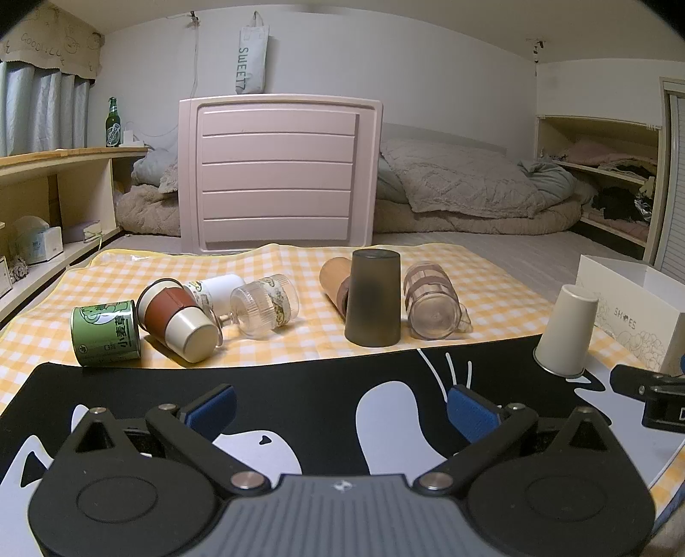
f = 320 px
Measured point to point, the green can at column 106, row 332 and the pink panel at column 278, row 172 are 0.59 metres apart.
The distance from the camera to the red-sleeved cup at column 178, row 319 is 0.34 metres.
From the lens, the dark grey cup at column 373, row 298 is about 0.39 metres away.
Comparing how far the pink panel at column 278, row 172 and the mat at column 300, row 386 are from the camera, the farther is the pink panel.
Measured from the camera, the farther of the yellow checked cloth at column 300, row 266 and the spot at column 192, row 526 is the yellow checked cloth at column 300, row 266.
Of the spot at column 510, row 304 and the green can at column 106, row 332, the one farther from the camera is the spot at column 510, row 304.
